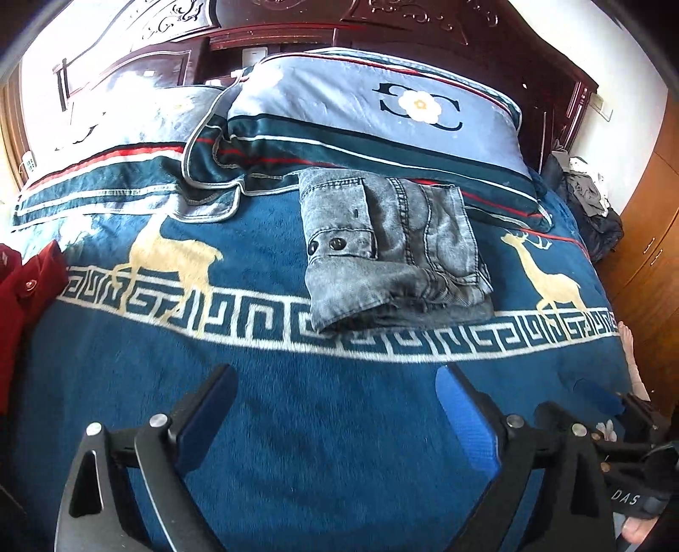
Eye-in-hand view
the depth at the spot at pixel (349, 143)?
In camera coordinates, the spot at pixel (349, 143) has a depth of 0.390 meters.
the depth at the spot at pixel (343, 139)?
In camera coordinates, the spot at pixel (343, 139) has a depth of 0.387 meters.
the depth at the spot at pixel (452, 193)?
In camera coordinates, the spot at pixel (452, 193) has a depth of 0.313 meters.
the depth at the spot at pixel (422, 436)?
In camera coordinates, the spot at pixel (422, 436) has a depth of 0.190 meters.
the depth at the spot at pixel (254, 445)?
In camera coordinates, the spot at pixel (254, 445) has a depth of 0.171 meters.
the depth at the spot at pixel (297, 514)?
In camera coordinates, the spot at pixel (297, 514) has a depth of 0.140 meters.
